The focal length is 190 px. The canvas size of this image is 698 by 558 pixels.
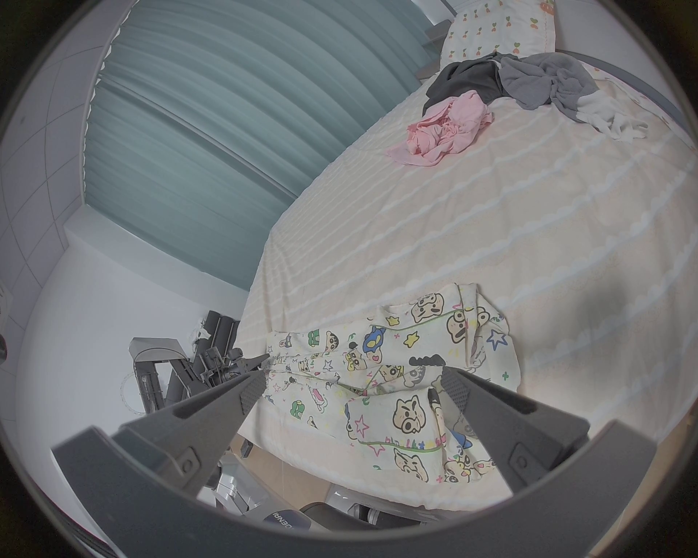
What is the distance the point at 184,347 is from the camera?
1.727 meters

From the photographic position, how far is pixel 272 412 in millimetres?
418

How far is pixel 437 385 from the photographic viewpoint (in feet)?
0.665

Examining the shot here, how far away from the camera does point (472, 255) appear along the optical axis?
241mm

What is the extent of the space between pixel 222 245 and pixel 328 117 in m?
1.662

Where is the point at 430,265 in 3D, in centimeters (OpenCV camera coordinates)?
(13.3, -2.3, 28.9)

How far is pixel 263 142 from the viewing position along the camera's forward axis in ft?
3.750

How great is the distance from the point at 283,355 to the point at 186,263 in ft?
8.020

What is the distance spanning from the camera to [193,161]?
3.665 ft

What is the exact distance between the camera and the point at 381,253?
389 mm

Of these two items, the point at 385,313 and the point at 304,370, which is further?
the point at 304,370

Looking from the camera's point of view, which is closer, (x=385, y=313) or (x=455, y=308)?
(x=455, y=308)

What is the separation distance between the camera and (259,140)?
3.700 feet

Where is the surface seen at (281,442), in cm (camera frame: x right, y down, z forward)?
(-15.9, 38.7, 34.6)

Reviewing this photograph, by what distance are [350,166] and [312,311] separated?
0.711 meters

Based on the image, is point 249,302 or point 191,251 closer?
point 249,302

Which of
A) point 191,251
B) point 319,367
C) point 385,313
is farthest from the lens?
point 191,251

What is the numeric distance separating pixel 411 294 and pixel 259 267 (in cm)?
119.3

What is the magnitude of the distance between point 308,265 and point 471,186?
51.7 centimetres

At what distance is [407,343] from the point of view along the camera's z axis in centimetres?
22.8

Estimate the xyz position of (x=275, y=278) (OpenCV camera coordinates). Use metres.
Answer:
(-0.345, -0.005, 0.853)

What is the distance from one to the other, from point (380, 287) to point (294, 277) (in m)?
0.423

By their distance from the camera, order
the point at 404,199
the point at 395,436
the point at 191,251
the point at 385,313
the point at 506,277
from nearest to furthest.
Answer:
the point at 395,436 < the point at 506,277 < the point at 385,313 < the point at 404,199 < the point at 191,251
